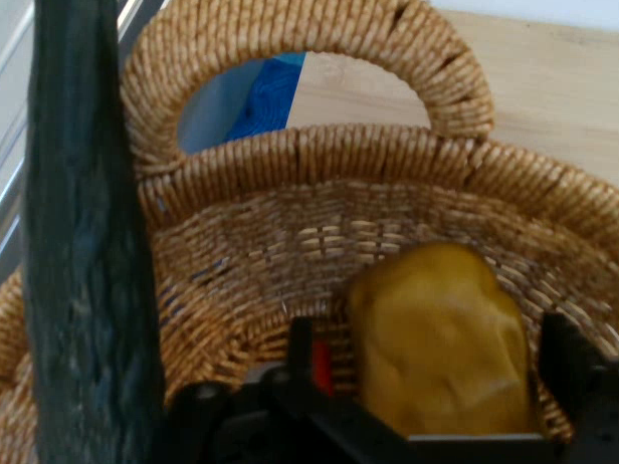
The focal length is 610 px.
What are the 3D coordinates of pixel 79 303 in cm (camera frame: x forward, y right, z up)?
(15.5, -5.8, -1.8)

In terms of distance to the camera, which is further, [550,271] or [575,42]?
[575,42]

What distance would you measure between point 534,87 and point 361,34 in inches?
5.49

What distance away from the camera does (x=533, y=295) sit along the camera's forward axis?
0.203 meters

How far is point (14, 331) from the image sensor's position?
0.183m

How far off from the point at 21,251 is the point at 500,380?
13.4cm

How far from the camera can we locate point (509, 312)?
0.178 metres

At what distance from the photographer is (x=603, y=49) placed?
0.842 ft

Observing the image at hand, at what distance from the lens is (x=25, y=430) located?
20.0 cm

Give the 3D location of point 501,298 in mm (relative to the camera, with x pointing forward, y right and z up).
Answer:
(181, 57, -20)

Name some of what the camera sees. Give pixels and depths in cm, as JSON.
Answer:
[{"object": "yellow-brown potato", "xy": [437, 339], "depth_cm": 17.6}, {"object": "long dark cucumber", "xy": [85, 275], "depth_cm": 15.5}]

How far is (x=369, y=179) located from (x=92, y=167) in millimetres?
82

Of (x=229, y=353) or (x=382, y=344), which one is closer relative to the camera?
(x=382, y=344)

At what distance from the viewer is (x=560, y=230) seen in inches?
7.12

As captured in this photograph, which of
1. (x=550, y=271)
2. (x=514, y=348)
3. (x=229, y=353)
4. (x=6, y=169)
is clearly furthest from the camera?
(x=6, y=169)

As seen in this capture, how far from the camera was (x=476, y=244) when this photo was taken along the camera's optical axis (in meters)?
0.202

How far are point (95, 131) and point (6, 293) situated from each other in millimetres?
63

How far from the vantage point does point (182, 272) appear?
0.711ft
